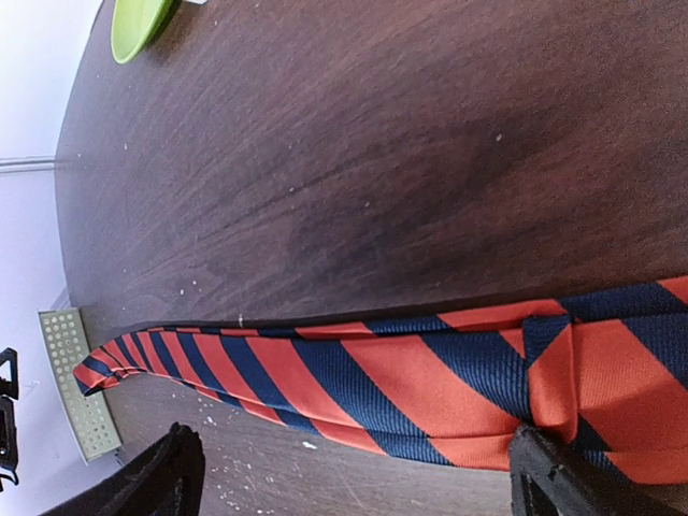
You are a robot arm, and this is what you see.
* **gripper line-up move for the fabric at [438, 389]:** 0.024 m right, 0.011 m up
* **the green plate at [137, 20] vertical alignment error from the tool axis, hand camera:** 0.177 m up
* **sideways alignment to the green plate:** 0.180 m left
